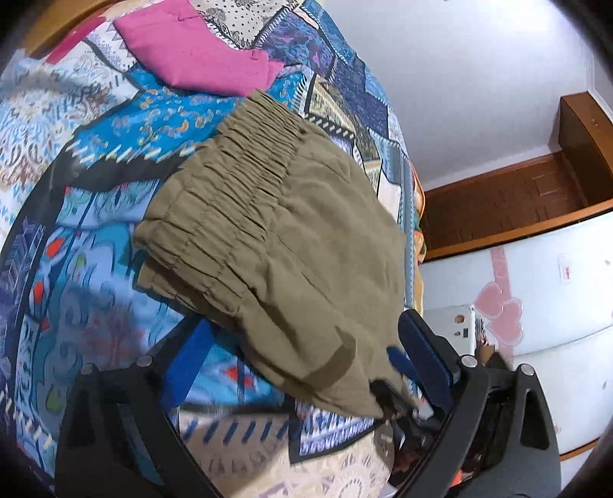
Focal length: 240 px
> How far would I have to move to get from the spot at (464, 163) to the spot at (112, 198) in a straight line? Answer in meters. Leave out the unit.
2.57
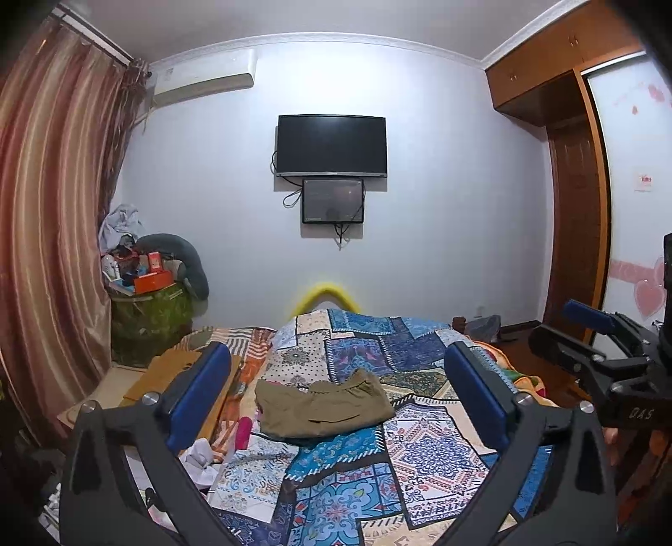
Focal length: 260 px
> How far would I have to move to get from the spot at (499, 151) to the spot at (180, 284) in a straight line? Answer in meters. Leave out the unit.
2.68
